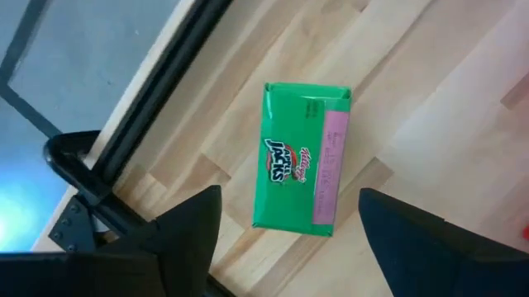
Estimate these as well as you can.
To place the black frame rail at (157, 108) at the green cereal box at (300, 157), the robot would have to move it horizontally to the right in the image.
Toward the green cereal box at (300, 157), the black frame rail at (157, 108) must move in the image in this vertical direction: down.
